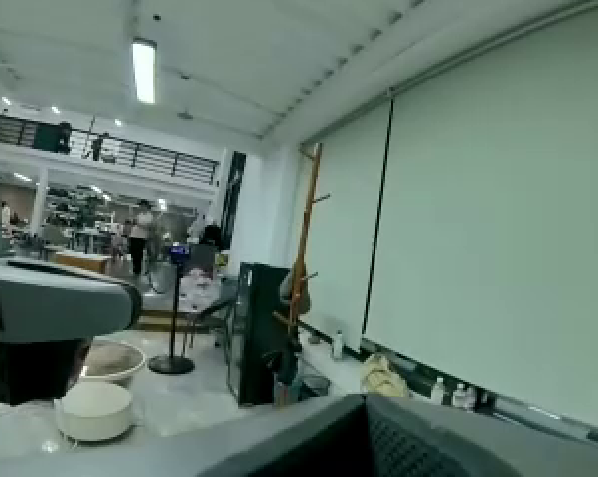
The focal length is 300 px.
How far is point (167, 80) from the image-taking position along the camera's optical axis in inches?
121.81

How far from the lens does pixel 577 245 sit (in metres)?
0.85

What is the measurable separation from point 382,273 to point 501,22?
1.71 m

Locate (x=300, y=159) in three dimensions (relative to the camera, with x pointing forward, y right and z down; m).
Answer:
(3.729, 0.009, -0.979)

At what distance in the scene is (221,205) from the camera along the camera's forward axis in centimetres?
746.6

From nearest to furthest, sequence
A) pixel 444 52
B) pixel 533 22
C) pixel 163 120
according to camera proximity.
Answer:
pixel 533 22 → pixel 444 52 → pixel 163 120

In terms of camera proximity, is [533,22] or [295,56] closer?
[533,22]

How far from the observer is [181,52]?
8.466ft

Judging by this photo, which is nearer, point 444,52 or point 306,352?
point 444,52

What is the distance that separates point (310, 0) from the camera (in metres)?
1.81

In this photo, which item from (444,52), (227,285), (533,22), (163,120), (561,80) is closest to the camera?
(561,80)

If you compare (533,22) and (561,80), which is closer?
(561,80)

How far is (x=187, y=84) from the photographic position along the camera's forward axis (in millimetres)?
3176

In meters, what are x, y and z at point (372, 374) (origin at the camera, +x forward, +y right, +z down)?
(1.608, 0.407, 0.796)

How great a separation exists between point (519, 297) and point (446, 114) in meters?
1.19

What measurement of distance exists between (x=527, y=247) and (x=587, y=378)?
1.952 ft

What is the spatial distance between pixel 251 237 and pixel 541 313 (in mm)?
3857

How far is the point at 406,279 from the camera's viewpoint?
5.667 ft

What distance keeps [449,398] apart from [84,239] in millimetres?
6862

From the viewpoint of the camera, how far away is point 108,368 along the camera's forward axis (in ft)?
6.00

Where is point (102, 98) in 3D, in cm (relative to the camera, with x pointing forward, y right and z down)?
(358.7, -264.0, -182.2)

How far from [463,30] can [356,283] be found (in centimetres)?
183.4

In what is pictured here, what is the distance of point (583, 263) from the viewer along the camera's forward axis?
82.1 centimetres
